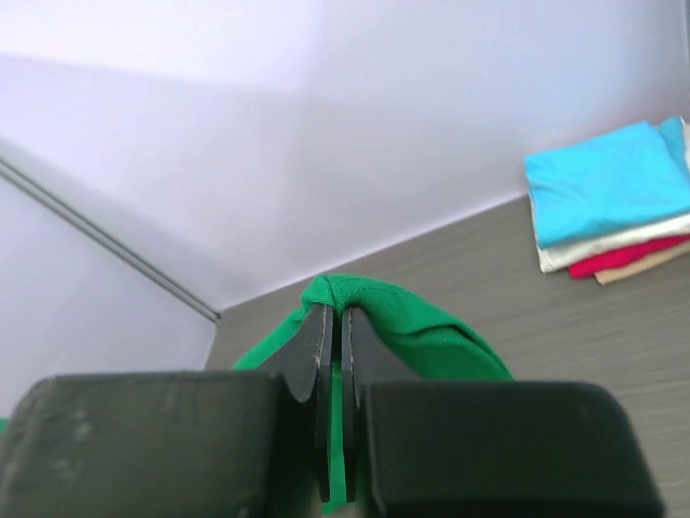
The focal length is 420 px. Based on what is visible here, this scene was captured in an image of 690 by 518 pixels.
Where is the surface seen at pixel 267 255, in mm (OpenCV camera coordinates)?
(-193, -8, 1038)

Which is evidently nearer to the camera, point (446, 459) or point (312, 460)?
point (446, 459)

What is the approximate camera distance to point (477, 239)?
0.822 metres

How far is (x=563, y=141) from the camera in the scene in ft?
2.457

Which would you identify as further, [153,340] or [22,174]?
[153,340]

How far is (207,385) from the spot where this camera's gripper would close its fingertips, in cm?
11.6

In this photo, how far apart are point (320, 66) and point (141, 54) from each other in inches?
11.73

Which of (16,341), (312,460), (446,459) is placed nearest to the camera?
(446,459)

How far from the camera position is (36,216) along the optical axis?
2.981ft

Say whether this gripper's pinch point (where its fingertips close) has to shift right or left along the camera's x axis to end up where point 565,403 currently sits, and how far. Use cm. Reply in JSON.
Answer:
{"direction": "right", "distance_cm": 2.0}

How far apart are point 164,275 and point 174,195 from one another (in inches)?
11.63

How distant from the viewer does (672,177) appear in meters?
0.557

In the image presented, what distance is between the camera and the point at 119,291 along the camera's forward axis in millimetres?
1019

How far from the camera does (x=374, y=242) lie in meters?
0.975

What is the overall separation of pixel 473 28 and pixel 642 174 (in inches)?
12.54

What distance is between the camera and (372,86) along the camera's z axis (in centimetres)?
70.1

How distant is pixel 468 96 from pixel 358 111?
186mm

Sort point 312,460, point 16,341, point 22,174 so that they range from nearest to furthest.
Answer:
point 312,460, point 16,341, point 22,174

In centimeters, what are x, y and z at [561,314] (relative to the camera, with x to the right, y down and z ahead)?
(32.5, 8.5, 63.5)

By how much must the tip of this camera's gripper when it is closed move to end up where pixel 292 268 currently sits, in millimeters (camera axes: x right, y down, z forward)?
(-133, 6, 917)

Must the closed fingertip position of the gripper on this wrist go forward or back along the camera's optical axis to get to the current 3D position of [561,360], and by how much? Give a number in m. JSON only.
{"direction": "forward", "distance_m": 0.446}

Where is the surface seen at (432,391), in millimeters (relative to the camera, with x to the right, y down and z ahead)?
(7, 11, 34)

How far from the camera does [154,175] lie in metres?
0.878

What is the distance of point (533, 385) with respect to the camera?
0.034m

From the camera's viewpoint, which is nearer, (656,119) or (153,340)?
(656,119)

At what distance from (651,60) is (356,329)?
77.0 centimetres

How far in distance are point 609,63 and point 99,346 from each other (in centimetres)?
112.2
